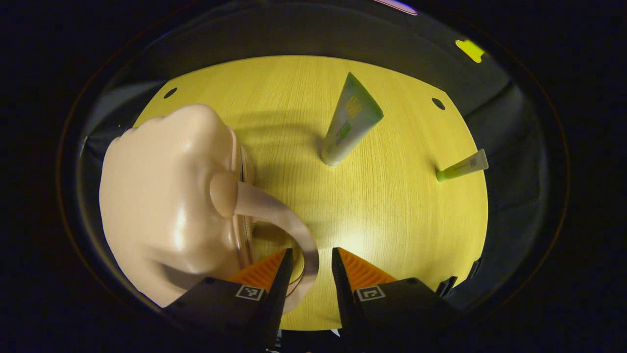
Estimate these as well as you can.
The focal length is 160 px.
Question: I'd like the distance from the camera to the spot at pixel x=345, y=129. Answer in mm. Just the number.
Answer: 148

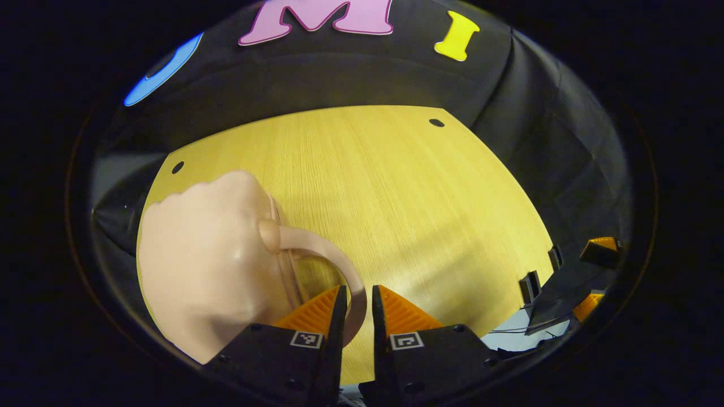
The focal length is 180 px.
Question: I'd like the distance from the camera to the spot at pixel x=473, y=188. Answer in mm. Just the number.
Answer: 311

